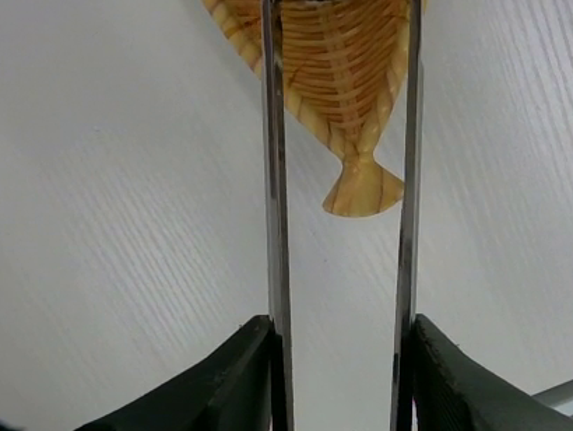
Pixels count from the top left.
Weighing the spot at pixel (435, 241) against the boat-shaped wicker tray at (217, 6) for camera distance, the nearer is the boat-shaped wicker tray at (217, 6).
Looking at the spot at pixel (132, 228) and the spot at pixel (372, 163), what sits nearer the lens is the spot at pixel (372, 163).
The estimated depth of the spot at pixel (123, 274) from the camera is 276 mm.
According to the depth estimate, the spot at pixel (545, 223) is 248 mm from the camera.
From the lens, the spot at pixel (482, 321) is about 263 mm away.
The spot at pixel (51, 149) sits 263 mm from the camera.
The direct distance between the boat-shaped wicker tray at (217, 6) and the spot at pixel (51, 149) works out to 109 mm.
